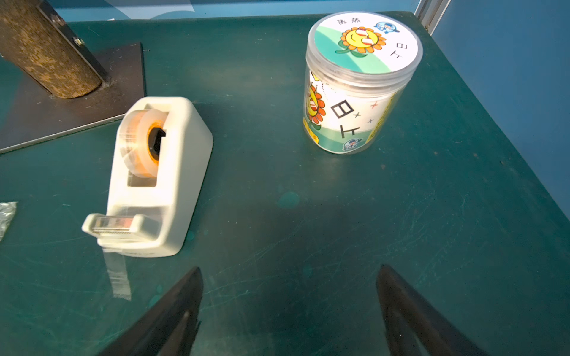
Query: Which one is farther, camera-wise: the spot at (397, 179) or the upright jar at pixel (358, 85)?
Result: spot at (397, 179)
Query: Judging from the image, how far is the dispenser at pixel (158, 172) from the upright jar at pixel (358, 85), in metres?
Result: 0.170
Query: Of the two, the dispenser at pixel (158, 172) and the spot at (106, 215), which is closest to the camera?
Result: spot at (106, 215)
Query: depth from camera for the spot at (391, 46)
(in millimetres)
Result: 160
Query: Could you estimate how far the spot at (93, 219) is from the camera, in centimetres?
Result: 13.6
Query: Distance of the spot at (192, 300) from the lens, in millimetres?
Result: 91
